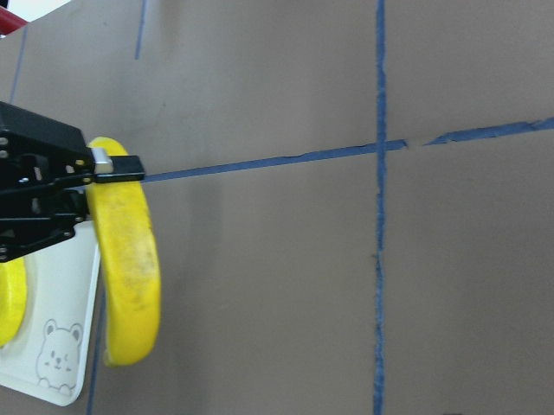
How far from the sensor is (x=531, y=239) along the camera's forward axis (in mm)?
322

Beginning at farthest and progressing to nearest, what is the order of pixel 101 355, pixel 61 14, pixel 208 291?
1. pixel 61 14
2. pixel 101 355
3. pixel 208 291

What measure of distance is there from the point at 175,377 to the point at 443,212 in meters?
0.360

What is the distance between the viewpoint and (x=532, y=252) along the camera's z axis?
0.320 metres

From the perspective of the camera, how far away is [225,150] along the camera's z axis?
50.9cm

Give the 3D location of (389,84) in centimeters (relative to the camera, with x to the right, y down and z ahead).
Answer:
(11.5, -12.5, 41.1)

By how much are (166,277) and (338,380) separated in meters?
0.257

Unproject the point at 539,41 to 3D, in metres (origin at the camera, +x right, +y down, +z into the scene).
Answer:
(0.227, -0.144, 0.346)

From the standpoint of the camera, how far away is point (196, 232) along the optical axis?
20.01 inches

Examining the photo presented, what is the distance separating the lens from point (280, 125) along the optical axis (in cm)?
47.3

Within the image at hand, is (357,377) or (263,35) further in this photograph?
(263,35)

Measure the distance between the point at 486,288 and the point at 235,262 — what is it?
0.263 meters

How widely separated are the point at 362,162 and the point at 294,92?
0.128m

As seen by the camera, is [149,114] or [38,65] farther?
[38,65]

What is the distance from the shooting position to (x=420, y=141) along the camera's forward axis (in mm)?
384

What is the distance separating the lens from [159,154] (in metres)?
0.573

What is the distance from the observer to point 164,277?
0.523m

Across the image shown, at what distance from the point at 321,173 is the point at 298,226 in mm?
63

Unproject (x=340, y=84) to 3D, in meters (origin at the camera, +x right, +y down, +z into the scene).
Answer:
(0.069, -0.134, 0.441)

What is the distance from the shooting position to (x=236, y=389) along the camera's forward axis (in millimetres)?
436

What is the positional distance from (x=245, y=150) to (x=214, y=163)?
0.050 metres

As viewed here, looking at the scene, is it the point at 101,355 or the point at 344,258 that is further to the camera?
the point at 101,355

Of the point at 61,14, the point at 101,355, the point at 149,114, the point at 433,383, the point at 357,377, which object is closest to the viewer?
the point at 433,383
